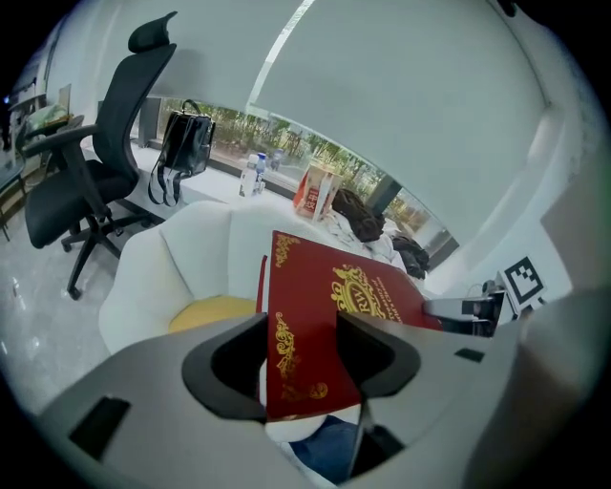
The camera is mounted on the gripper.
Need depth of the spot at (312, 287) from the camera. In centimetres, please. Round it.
11 cm
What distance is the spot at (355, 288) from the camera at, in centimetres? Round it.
13 cm
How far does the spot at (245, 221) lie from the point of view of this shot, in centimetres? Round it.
47 cm
